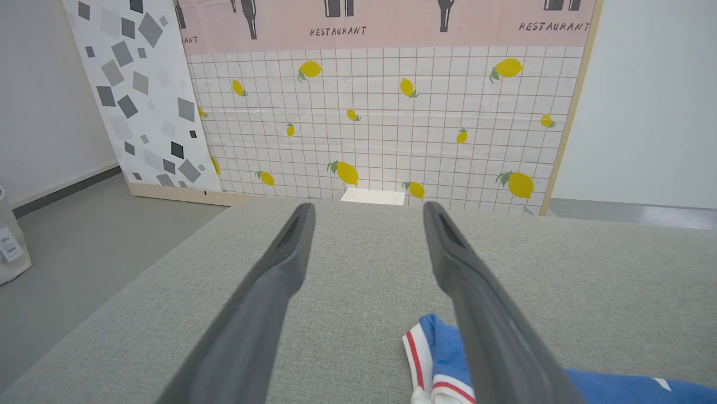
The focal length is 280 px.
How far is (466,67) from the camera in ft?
2.605

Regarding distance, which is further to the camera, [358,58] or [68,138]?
[68,138]

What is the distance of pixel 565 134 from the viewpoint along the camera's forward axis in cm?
80.2

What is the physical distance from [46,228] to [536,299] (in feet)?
6.007

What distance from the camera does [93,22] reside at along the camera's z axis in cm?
100.0

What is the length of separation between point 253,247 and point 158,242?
908mm

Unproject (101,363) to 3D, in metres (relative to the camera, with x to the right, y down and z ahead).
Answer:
(-0.237, 0.162, 0.244)

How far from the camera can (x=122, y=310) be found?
305 mm

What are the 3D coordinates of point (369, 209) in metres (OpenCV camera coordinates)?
(0.026, 0.031, 0.486)

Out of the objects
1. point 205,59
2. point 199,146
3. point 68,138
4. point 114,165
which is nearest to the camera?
point 205,59

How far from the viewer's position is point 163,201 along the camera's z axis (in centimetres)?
137.8

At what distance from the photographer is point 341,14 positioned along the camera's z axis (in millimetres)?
807

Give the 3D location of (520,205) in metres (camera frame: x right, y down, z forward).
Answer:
(0.570, 0.047, 0.930)

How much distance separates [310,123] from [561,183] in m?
0.987

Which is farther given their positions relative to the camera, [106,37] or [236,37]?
[106,37]

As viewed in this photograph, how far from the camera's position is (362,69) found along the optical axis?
0.863 metres

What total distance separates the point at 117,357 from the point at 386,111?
0.846m

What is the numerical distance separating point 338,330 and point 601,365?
0.747 feet

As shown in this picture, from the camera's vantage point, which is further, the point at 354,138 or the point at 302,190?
the point at 302,190

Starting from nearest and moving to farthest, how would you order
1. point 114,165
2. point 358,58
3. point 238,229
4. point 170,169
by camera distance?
point 238,229, point 358,58, point 170,169, point 114,165

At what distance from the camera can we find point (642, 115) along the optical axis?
2.882 ft

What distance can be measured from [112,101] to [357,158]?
43.18 inches

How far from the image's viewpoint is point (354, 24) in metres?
0.810
